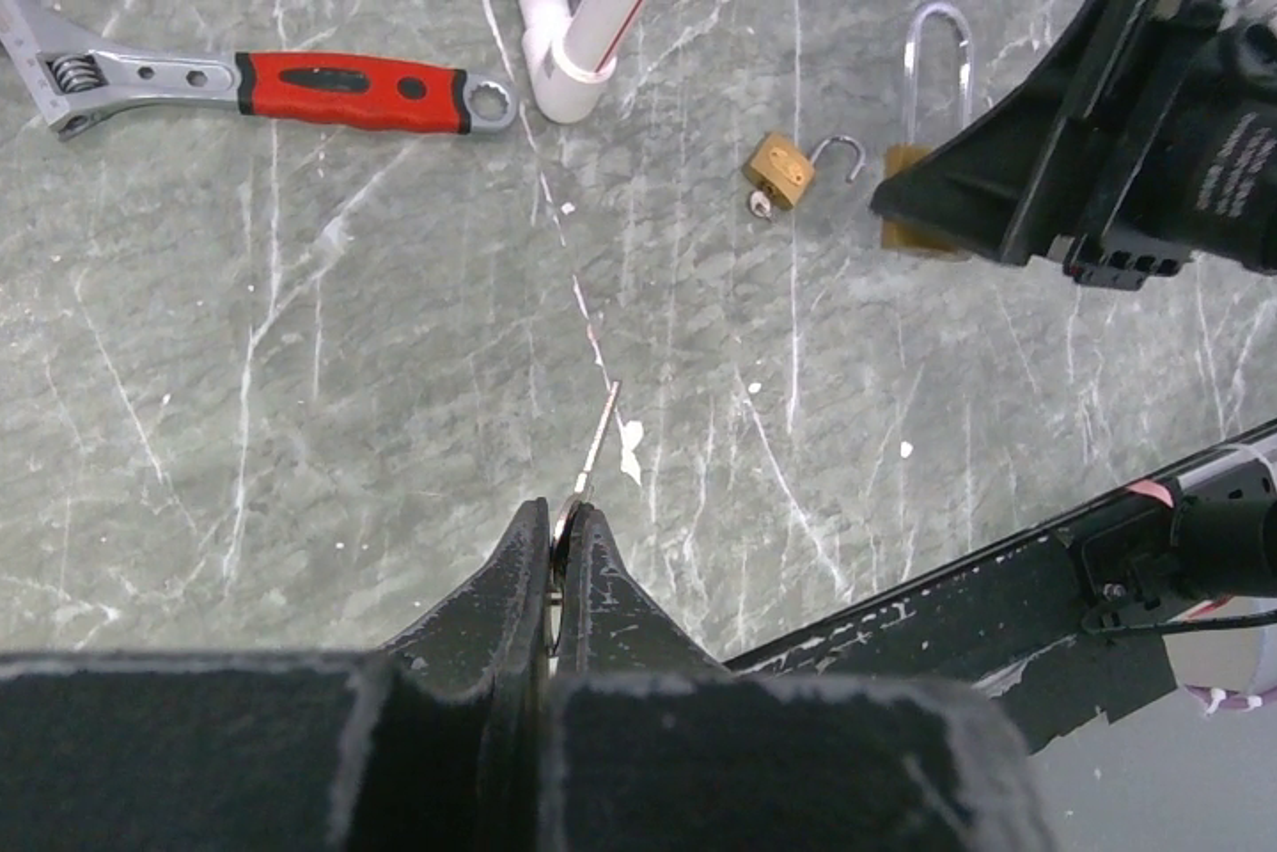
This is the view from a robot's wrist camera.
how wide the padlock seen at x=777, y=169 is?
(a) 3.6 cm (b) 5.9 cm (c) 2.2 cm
a
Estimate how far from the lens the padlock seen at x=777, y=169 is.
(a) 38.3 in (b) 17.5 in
b
